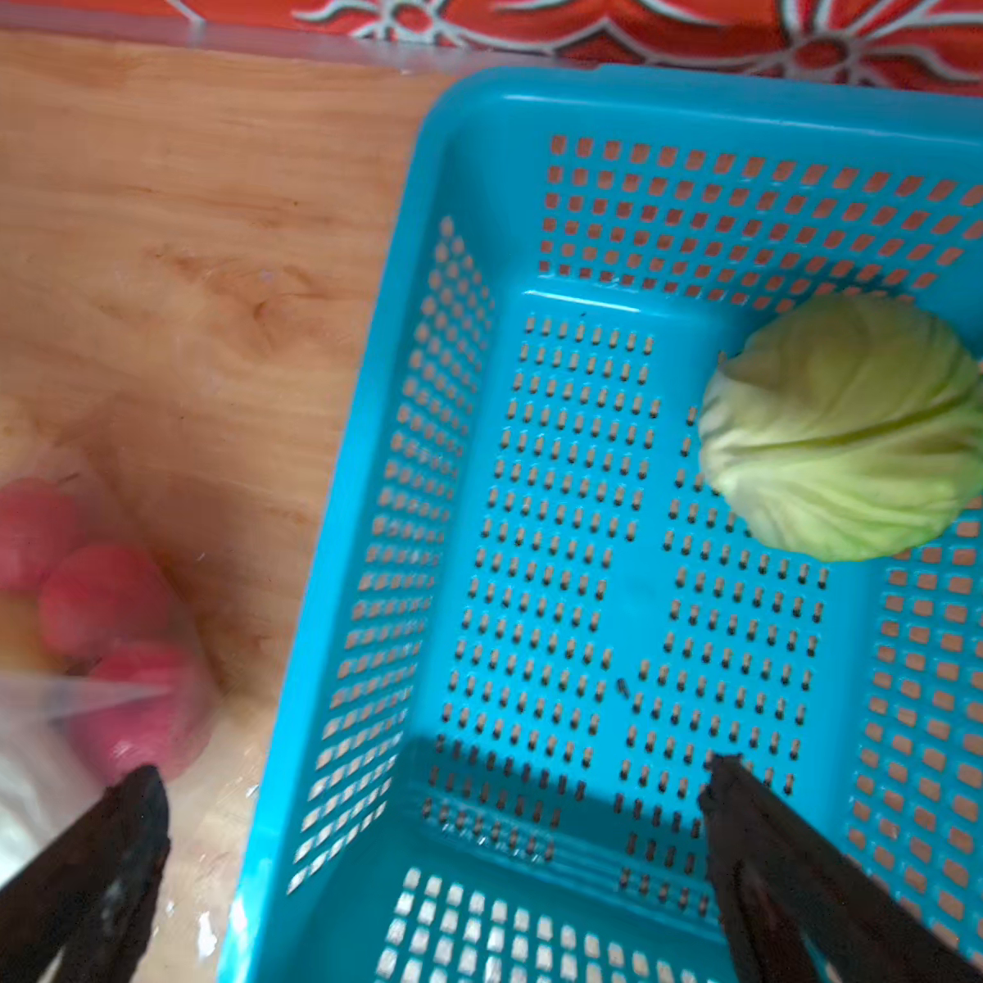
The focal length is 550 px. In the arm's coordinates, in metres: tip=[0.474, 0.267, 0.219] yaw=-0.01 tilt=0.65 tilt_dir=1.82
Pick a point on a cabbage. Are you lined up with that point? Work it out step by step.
Cabbage: at (851, 421)
Where the gripper would land if lowered straight down: (501, 638)
Gap right in the image ≈ 0.131 m
Gap up in the image ≈ 0.083 m
Image right, in the arm's axes = (cos(yaw), sin(yaw)) = (cos(-0.01), sin(-0.01)) = (1.000, -0.010)
Image up, in the arm's axes = (-sin(yaw), cos(yaw)) = (0.010, 1.000)
Move = gap right · image right + gap up · image up = 0.131 · (1.000, -0.010) + 0.083 · (0.010, 1.000) = (0.132, 0.082) m
New position = tip + move = (0.474, 0.267) + (0.132, 0.082) = (0.606, 0.349) m
Distance to move = √(0.132² + 0.082²) = 0.155 m
Lined up (within 0.02 m)? 0.155 ≥ 0.02, so no
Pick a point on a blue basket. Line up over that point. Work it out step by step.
Blue basket: at (556, 632)
Where the gripper would land if lowered straight down: (501, 638)
Gap right in the image ≈ 0.028 m
Gap up in the image ≈ 0.003 m
Image right, in the arm's axes = (cos(yaw), sin(yaw)) = (cos(-0.01), sin(-0.01)) = (1.000, -0.010)
Image up, in the arm's axes = (-sin(yaw), cos(yaw)) = (0.010, 1.000)
Move = gap right · image right + gap up · image up = 0.028 · (1.000, -0.010) + 0.003 · (0.010, 1.000) = (0.028, 0.003) m
New position = tip + move = (0.474, 0.267) + (0.028, 0.003) = (0.502, 0.270) m
Distance to move = √(0.028² + 0.003²) = 0.028 m
Lined up before moving (within 0.02 m)? 0.028 ≥ 0.02, so no
